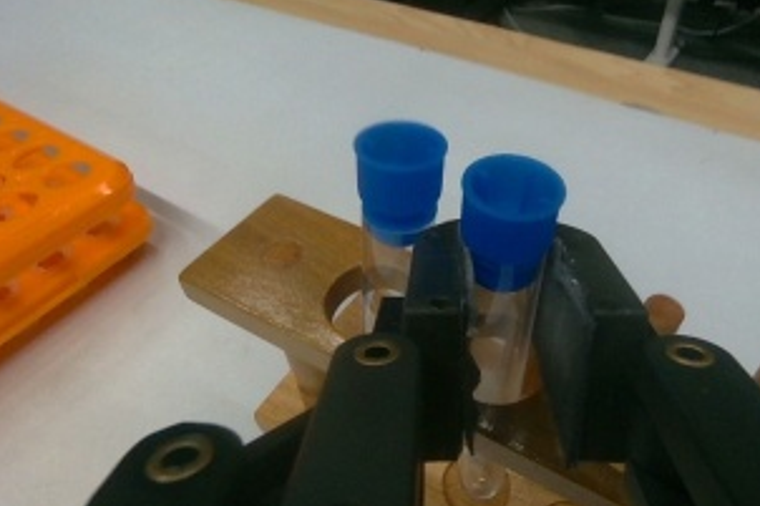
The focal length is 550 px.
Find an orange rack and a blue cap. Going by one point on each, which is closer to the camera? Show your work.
Orange rack: pixel (31, 217), depth ~ 19.8 cm
Blue cap: pixel (512, 187), depth ~ 7.4 cm
Comparison: 7.4 < 19.8
Closer to the camera: blue cap
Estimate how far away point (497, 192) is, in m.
0.074
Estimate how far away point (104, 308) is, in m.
0.229
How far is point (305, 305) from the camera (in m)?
0.121
